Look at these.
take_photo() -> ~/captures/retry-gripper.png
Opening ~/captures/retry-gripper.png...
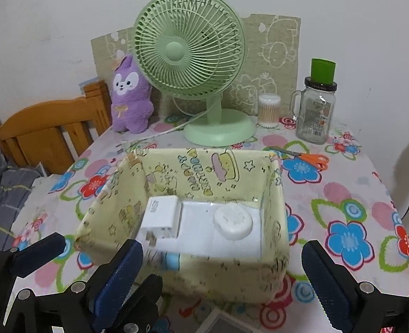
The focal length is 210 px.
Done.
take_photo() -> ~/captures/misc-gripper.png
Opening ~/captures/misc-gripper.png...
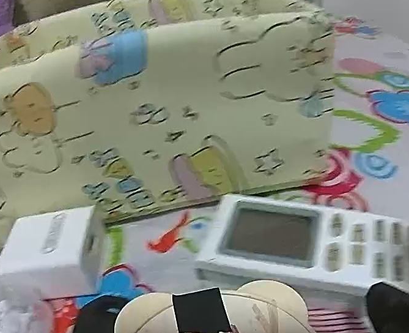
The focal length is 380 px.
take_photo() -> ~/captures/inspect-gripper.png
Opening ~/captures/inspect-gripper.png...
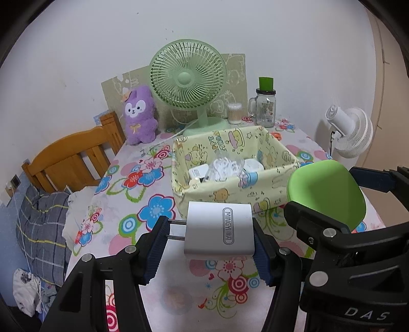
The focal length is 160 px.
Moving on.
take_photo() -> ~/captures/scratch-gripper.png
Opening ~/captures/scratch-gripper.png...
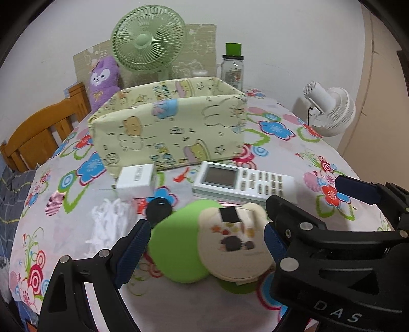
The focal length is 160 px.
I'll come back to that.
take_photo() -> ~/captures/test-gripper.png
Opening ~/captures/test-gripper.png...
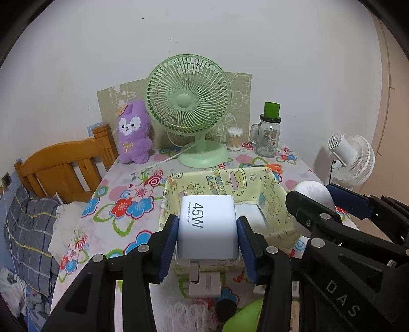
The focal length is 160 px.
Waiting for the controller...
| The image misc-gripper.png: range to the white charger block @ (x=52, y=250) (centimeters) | 15.5 |
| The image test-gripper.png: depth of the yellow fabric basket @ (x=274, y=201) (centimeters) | 25.6 |
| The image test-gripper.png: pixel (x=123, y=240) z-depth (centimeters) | 27.3 |
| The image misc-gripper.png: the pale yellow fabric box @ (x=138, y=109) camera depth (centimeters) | 16.3 |
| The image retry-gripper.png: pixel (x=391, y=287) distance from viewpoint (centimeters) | 16.0 |
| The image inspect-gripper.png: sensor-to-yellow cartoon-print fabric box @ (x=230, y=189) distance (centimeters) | 20.4 |
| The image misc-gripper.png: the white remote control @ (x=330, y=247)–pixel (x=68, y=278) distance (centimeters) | 11.4 |
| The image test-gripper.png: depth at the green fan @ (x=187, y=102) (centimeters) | 32.3 |
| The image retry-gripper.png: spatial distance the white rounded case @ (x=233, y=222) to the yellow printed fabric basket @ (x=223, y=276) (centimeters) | 11.1 |
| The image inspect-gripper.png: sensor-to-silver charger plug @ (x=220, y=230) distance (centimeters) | 9.7 |
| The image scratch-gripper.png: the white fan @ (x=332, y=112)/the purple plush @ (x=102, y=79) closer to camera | purple plush |
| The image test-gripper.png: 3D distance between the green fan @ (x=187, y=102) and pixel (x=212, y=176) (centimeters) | 17.9 |
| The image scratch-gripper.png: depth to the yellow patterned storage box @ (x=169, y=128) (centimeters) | 17.0 |
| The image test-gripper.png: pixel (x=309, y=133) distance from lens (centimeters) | 63.3 |
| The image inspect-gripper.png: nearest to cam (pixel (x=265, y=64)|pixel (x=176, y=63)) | pixel (x=176, y=63) |
